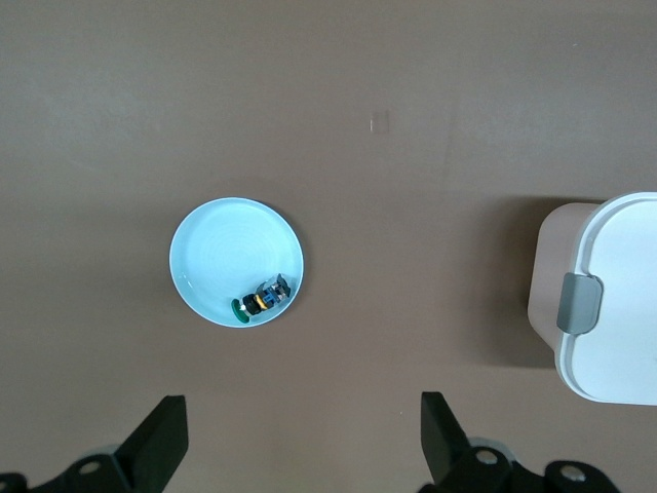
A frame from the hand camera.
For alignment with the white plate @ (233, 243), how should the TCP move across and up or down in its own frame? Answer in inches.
5.0 inches to the left, 1.5 inches up
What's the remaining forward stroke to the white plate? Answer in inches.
roughly 15.6 inches
